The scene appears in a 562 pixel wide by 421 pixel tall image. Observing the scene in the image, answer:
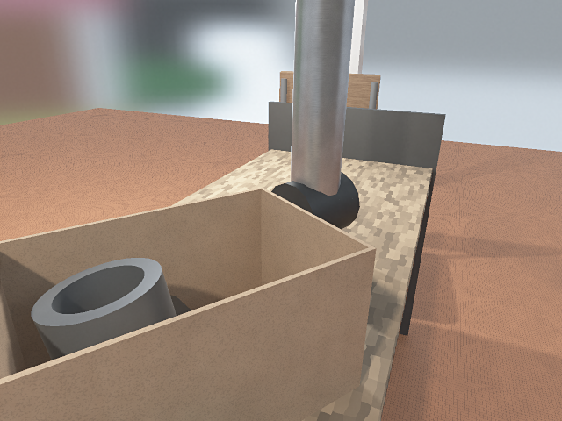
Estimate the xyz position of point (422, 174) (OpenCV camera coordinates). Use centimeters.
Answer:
(40.4, -10.1, 115.7)

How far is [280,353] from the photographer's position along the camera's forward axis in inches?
13.76

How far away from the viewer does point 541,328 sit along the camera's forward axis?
1.507 meters

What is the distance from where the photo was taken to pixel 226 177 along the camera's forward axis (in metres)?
1.105

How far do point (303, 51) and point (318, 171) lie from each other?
16.6 centimetres

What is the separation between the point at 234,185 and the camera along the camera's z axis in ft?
3.433

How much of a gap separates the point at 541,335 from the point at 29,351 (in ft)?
5.332

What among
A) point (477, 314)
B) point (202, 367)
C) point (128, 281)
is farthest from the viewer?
point (477, 314)

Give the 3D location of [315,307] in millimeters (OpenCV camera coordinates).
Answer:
(30, 85, 356)

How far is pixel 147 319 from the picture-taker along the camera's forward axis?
0.325 m

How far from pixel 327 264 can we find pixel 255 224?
0.204m

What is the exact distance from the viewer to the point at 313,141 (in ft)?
1.902

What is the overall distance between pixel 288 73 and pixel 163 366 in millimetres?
1598

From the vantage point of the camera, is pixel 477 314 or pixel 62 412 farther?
pixel 477 314

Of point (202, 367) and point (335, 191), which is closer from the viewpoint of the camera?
point (202, 367)

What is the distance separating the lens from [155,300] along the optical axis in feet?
1.097

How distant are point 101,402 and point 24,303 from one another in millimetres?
200

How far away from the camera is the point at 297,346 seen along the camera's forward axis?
35.9 centimetres

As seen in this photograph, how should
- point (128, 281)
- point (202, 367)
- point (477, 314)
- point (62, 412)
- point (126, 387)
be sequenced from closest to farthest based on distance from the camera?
point (62, 412) → point (126, 387) → point (202, 367) → point (128, 281) → point (477, 314)

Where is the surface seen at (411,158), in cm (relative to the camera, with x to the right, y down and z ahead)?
(39.5, -15.8, 123.1)

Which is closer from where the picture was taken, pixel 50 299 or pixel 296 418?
pixel 50 299

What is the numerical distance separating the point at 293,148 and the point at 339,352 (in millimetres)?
314

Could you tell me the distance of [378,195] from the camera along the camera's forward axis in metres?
0.998
